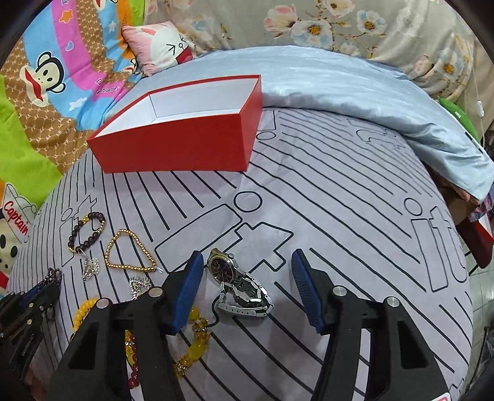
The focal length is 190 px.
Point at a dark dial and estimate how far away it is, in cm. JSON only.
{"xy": [222, 272], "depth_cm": 12.1}
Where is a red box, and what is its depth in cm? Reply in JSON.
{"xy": [165, 130], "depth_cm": 16.5}
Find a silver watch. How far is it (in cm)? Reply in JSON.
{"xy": [253, 299], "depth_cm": 10.9}
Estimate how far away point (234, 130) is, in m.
0.160
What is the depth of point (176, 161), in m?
0.198
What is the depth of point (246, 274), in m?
0.122
